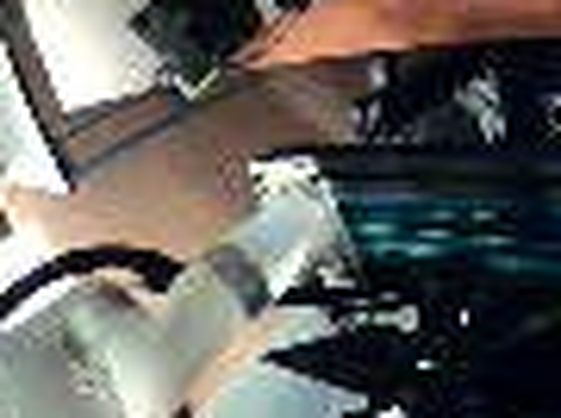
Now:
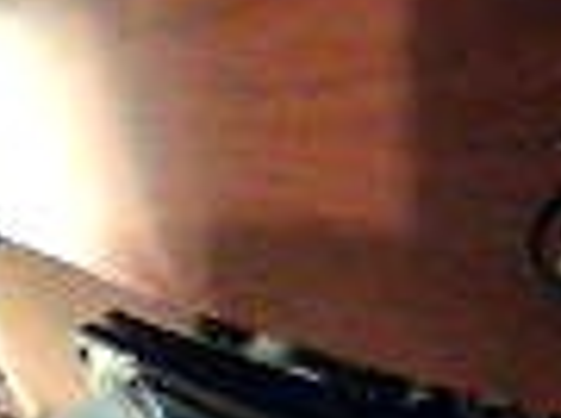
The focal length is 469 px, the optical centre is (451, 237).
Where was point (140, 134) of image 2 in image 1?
out of view
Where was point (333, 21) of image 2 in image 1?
out of view
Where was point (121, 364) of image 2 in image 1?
[302, 167]
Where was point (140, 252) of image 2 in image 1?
[388, 20]
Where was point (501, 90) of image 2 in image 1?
out of view
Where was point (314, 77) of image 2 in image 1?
out of view
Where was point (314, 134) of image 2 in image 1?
out of view
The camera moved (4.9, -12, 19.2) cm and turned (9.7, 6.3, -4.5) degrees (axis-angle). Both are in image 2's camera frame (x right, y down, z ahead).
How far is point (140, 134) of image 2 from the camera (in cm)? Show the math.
Same point in image 1: out of view, so can't triangulate
Depth ≈ 13.9 cm
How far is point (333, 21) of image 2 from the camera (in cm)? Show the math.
Same point in image 1: out of view, so can't triangulate
Depth ≈ 9.6 cm
